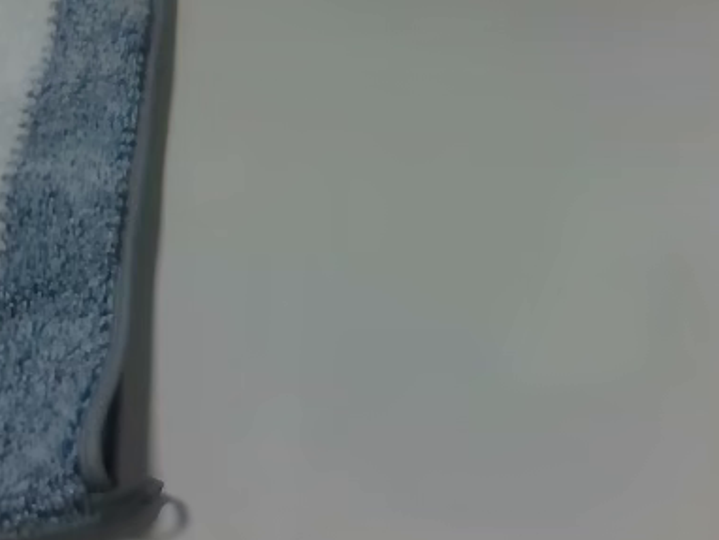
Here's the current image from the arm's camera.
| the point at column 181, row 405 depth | 41.7 cm |
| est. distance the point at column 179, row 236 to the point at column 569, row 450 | 17.4 cm |
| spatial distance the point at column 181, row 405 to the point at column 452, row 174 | 16.3 cm |
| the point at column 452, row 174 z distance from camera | 50.1 cm |
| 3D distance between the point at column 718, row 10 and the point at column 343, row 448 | 32.7 cm |
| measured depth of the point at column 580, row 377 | 44.2 cm |
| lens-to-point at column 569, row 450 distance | 42.2 cm |
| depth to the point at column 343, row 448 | 41.3 cm |
